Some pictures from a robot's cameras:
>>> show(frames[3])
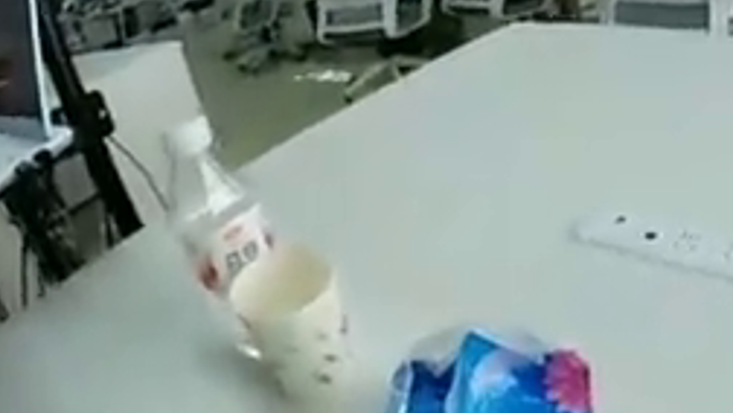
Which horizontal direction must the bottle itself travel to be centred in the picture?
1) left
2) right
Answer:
2) right
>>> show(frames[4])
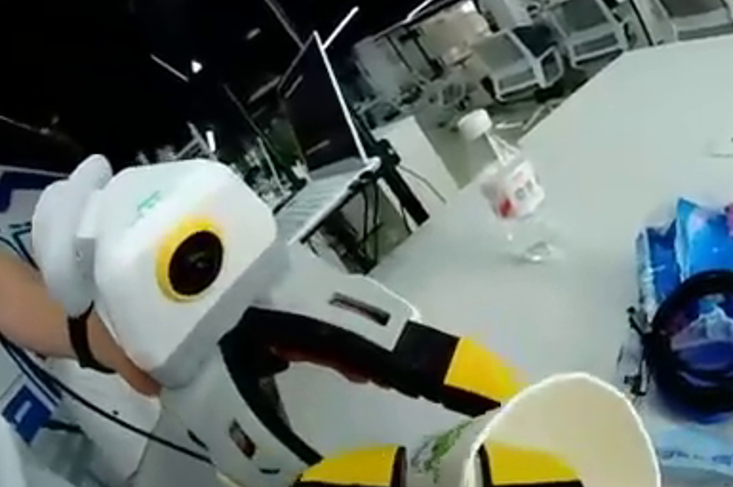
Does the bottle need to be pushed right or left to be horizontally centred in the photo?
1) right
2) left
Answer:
2) left
